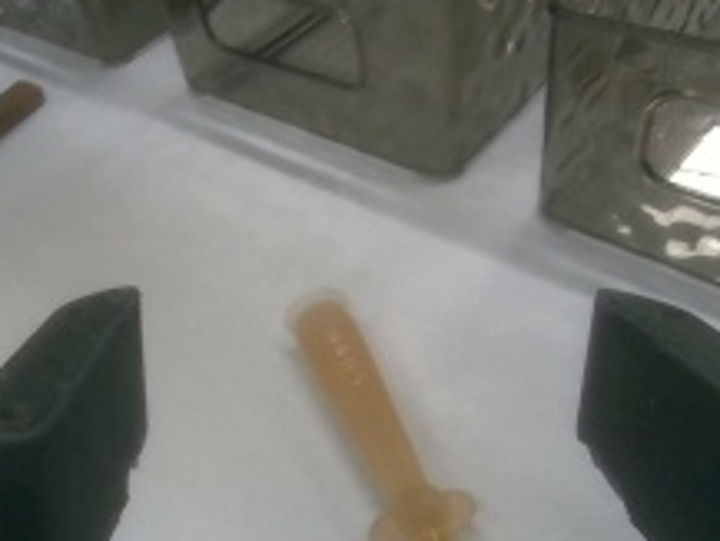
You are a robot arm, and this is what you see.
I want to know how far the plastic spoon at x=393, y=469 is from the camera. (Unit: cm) Around 18.7 cm.
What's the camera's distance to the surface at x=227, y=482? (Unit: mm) I'd say 198 mm.
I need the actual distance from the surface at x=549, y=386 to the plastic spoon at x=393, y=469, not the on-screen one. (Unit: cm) Somewhere around 5.4 cm.
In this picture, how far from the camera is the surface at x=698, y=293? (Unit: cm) The camera is 22.9 cm from the surface at x=698, y=293.
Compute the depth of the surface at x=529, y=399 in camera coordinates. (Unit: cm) That's 20.8 cm.
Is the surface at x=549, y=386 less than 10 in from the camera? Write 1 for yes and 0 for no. 1
